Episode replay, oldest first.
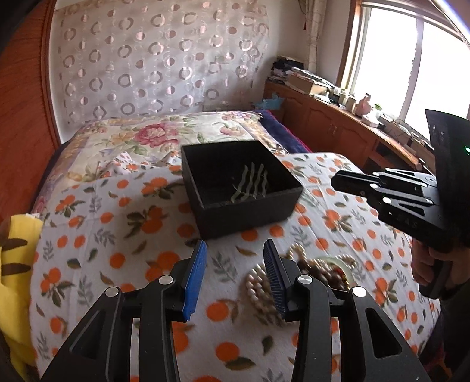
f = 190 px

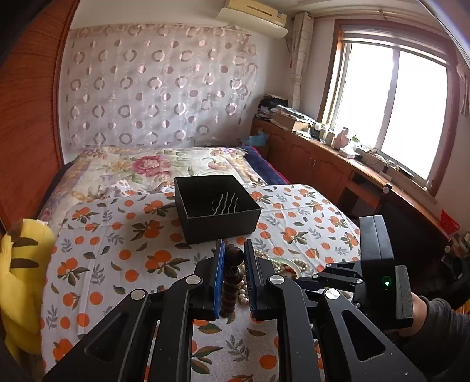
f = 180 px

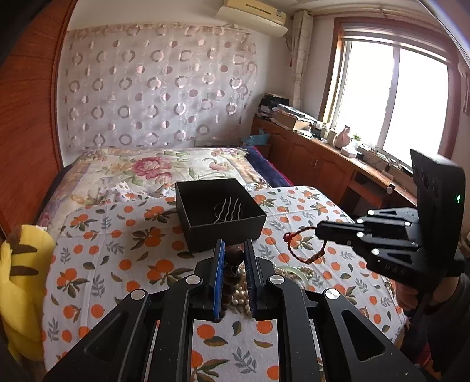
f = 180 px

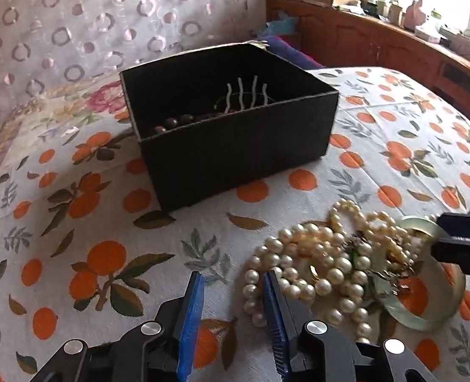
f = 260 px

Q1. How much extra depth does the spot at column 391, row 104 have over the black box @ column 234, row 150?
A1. About 0.12 meters.

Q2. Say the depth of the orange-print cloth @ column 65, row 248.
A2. About 0.14 meters.

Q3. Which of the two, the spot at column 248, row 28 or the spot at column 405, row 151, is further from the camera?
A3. The spot at column 248, row 28.

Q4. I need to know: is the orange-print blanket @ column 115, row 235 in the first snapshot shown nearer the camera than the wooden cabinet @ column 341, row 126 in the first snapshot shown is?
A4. Yes.

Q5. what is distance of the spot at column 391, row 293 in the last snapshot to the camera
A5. About 0.11 meters.

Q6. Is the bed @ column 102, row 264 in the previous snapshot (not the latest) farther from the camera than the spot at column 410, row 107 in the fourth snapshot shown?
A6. No.

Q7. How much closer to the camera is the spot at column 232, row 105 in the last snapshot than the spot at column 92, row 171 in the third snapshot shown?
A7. 0.62 meters.

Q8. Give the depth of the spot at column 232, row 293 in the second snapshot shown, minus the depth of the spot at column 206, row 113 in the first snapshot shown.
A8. -1.15 meters.

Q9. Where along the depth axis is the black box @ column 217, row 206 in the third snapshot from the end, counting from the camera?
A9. About 0.37 meters.

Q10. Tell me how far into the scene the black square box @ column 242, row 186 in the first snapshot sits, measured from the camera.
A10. About 0.27 meters.

